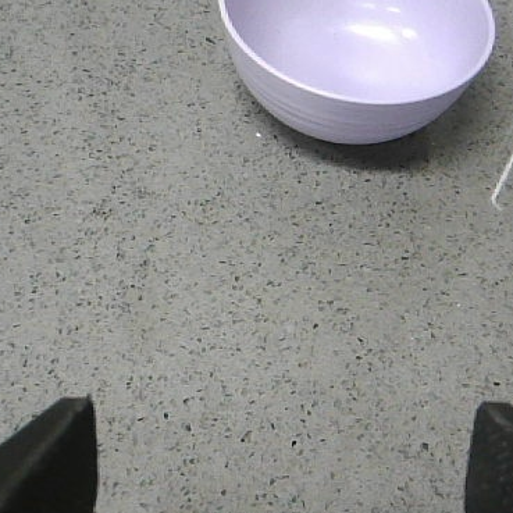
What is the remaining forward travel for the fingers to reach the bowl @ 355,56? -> 30.2 centimetres
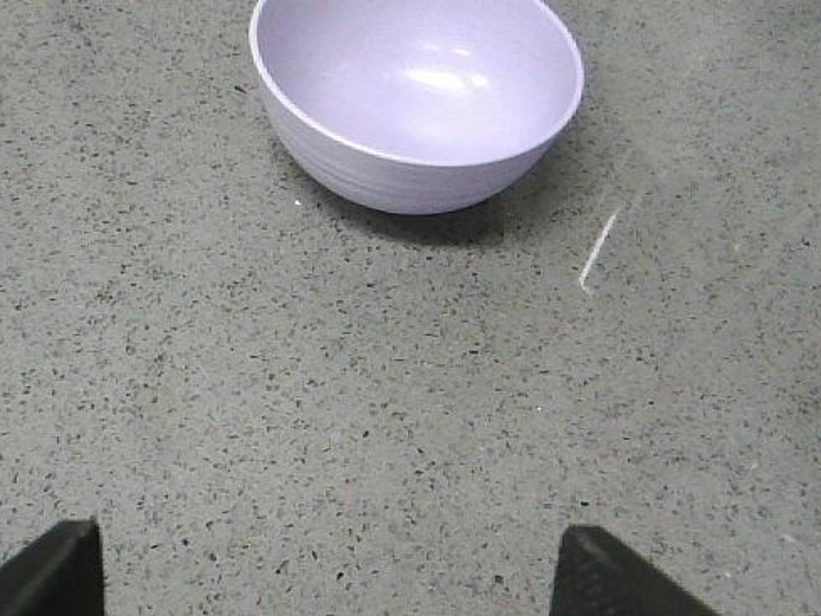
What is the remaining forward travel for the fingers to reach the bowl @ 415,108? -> 30.2 centimetres
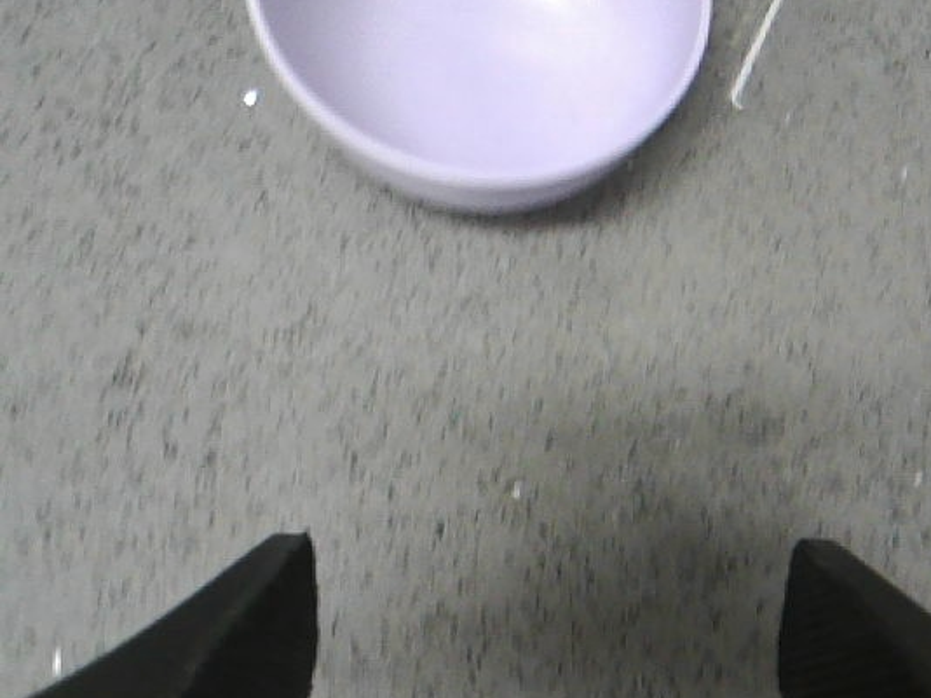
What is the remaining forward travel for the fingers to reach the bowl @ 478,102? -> 21.3 centimetres
